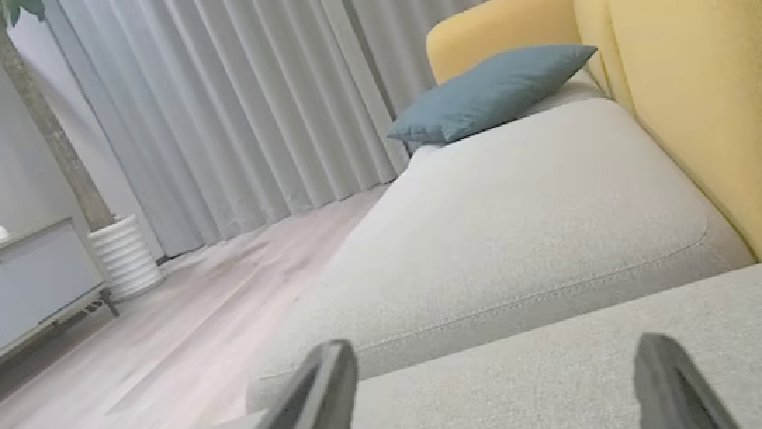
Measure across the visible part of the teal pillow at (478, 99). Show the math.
Real span ~ 53.4 cm
Edges: (402, 141), (580, 45)
Span in pixels = sqrt((580 - 402)**2 + (141 - 45)**2) = 202 px
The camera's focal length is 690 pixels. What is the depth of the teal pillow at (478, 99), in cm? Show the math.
Distance from the camera = focal length * real span / span in pixels = 690 * 53.4 / 202 = 182.4 cm
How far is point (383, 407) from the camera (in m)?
0.459
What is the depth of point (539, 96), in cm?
177.7
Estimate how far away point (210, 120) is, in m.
3.902
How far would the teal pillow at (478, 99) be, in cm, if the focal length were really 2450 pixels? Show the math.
Distance from the camera = focal length * real span / span in pixels = 2450 * 53.4 / 202 = 647.7 cm
